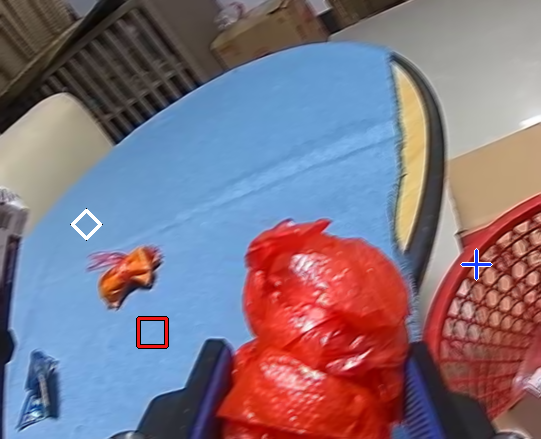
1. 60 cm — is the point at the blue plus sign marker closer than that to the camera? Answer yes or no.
Yes.
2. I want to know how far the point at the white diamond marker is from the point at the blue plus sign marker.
60 cm.
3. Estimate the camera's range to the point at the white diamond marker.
73 cm.
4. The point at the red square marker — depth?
41 cm.
